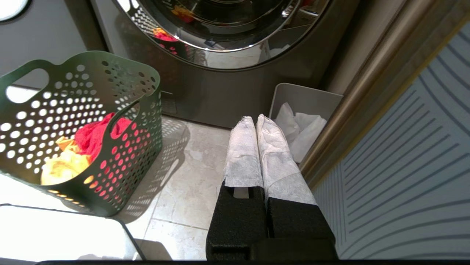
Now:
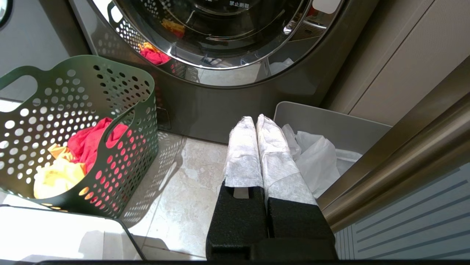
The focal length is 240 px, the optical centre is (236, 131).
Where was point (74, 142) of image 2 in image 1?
[81, 135]
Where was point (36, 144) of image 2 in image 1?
[46, 136]
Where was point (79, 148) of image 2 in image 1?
[86, 141]
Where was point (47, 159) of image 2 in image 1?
[55, 150]
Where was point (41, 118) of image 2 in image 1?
[51, 111]
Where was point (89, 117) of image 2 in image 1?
[96, 112]
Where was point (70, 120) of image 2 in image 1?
[78, 114]
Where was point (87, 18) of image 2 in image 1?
[99, 16]
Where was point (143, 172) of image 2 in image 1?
[145, 164]
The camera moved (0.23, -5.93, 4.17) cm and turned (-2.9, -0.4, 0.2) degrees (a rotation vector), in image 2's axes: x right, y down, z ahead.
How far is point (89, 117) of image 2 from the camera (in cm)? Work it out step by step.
Match in image 1: (96, 112)
Lens distortion: small
Without the rotation = (96, 112) rotated by (2.9, 0.4, -0.2) degrees = (97, 100)
Parallax in y = 100 - 117 = -17 px
Pixels from centre = 100 - 131 = -31 px
Depth = (focal length · move down - pixels from centre · move ahead) / parallax = (240 · (-5.93) - (-31) · 4.17) / (-17) = (-1423.2 - (-129.27)) / (-17) = -1293.93 / (-17) = 76.1 cm
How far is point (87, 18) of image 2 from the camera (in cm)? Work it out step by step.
Match in image 1: (99, 16)
Lens distortion: small
Without the rotation = (99, 16) rotated by (2.9, 0.4, -0.2) degrees = (97, 2)
Parallax in y = 2 - 18 = -16 px
Pixels from centre = 2 - 131 = -129 px
Depth = (focal length · move down - pixels from centre · move ahead) / parallax = (240 · (-5.93) - (-129) · 4.17) / (-16) = (-1423.2 - (-537.93)) / (-16) = -885.27 / (-16) = 55.3 cm
